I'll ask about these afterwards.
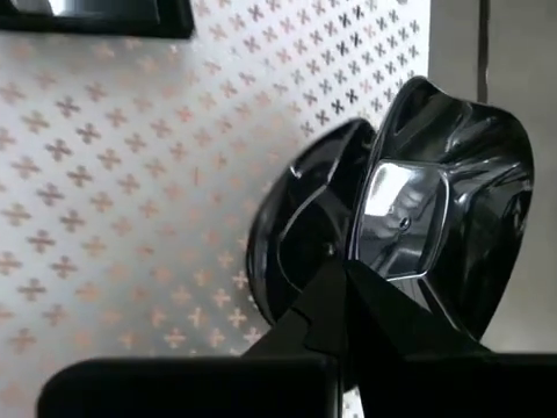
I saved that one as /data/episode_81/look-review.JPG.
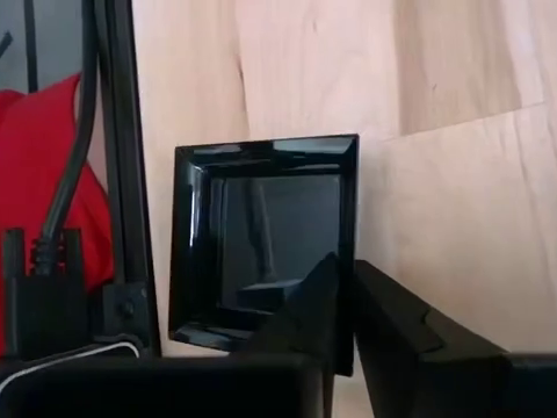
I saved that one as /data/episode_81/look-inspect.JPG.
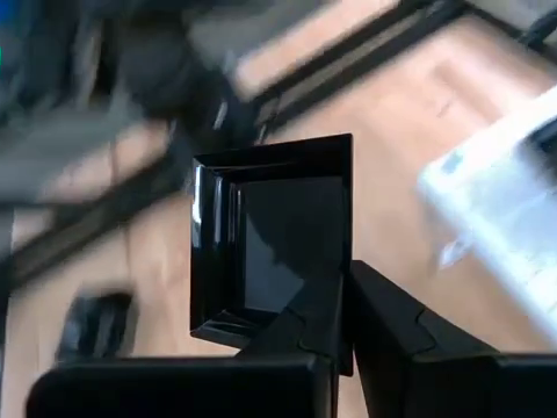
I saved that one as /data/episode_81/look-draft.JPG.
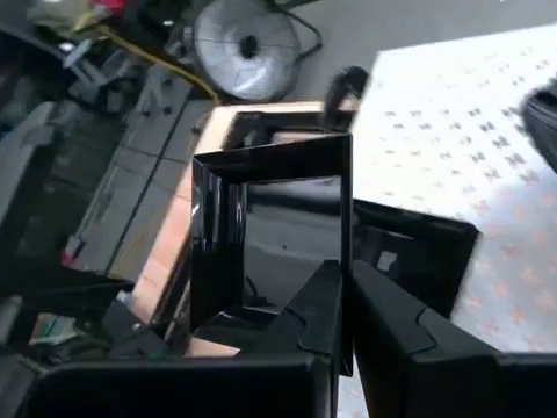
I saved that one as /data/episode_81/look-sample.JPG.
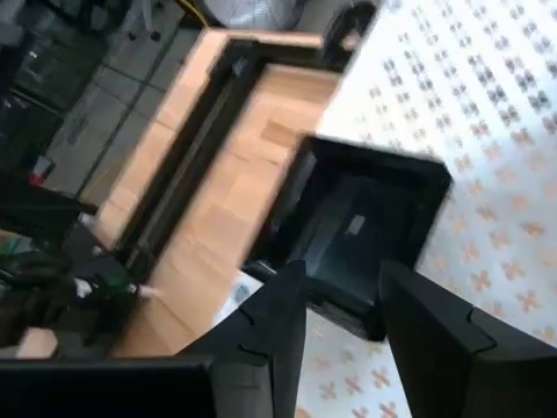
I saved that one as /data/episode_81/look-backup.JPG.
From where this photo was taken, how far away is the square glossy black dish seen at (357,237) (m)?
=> 0.134
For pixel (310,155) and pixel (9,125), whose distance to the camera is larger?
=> pixel (9,125)
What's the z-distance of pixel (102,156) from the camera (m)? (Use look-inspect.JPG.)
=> 0.165
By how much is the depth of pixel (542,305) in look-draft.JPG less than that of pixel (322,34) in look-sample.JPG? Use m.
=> 1.844
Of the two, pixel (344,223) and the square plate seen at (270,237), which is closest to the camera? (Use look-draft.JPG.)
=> pixel (344,223)
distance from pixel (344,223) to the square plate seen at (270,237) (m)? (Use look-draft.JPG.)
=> 0.036
